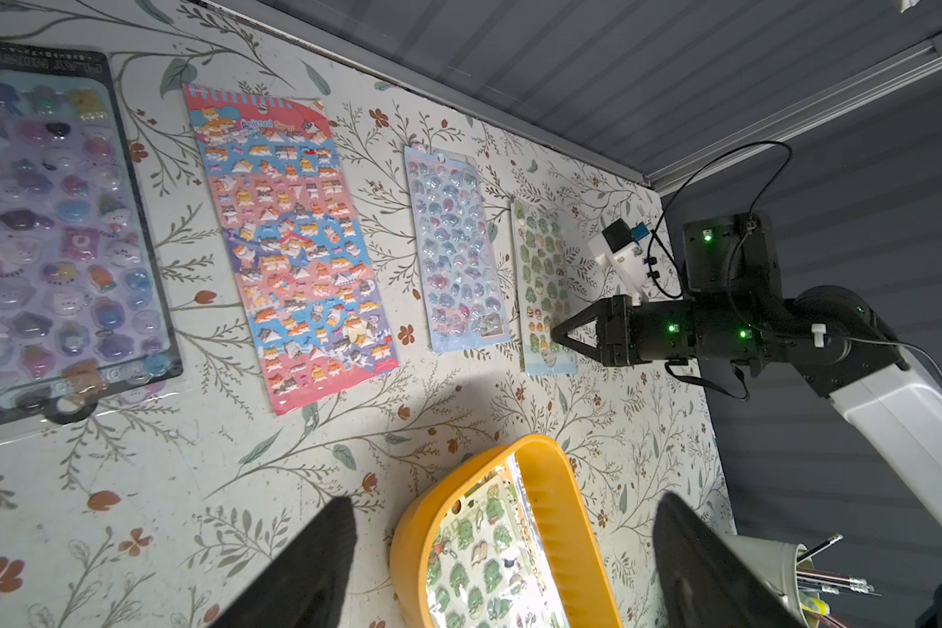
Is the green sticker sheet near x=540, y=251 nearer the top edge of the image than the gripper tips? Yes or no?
Yes.

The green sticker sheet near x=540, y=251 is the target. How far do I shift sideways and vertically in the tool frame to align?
Right 48 mm; down 93 mm.

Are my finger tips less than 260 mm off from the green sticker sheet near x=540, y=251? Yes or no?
No.

